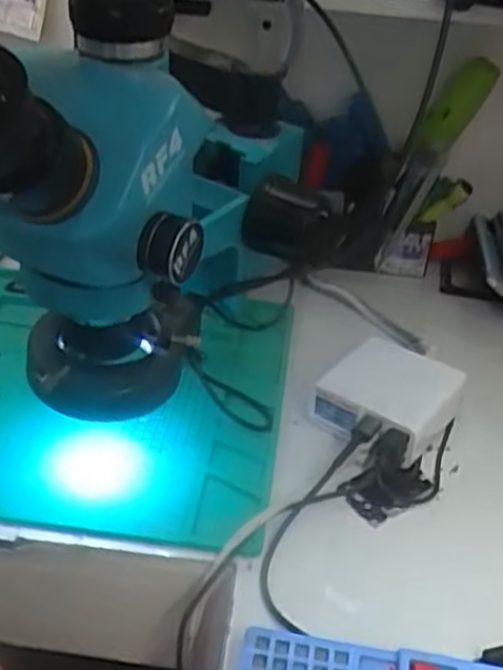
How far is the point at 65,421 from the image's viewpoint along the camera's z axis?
1.810ft

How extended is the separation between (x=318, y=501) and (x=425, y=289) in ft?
1.118

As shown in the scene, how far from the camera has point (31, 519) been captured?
485 millimetres

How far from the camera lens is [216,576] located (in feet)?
1.527

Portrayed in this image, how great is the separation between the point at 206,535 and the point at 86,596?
9.5cm

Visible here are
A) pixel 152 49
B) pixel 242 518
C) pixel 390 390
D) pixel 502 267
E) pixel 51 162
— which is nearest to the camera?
pixel 51 162

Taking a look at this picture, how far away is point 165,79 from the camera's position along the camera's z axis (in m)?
0.383

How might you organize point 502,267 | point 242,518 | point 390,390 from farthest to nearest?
point 502,267, point 390,390, point 242,518

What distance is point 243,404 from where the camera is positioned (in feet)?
1.899

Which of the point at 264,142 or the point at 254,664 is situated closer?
the point at 254,664

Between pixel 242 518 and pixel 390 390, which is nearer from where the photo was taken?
pixel 242 518

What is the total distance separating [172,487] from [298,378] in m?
0.143

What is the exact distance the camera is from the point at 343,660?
0.396 m

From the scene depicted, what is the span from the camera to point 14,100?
0.279 metres

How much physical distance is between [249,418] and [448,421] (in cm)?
15.0

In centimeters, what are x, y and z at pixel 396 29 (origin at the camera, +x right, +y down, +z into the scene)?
(11.9, -25.1, 61.6)

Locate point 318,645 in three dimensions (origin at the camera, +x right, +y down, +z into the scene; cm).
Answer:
(3.5, 16.5, 40.3)

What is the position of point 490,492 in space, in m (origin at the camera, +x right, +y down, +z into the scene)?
(0.171, 0.113, 0.541)

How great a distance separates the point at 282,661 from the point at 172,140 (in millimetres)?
271

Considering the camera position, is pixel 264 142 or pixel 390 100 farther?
pixel 390 100

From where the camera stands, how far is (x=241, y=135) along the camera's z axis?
51.2 cm

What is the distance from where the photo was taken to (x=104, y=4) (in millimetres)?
366

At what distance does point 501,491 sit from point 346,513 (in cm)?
12.2
